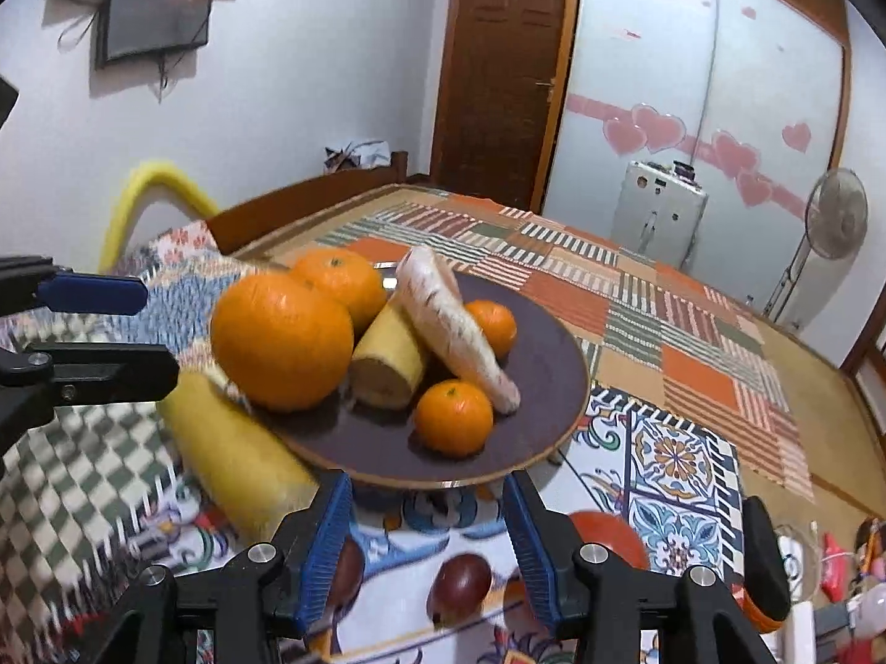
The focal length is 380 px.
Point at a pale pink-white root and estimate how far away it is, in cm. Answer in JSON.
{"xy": [457, 331], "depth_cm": 17.0}
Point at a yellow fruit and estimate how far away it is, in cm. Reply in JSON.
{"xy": [232, 455], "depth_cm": 12.9}
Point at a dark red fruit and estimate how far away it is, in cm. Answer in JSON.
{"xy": [460, 587], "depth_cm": 12.2}
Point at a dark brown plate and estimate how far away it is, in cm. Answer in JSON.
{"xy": [547, 374], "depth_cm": 21.0}
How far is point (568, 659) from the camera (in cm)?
11.3
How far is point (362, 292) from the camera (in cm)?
20.2
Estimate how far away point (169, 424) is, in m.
0.15
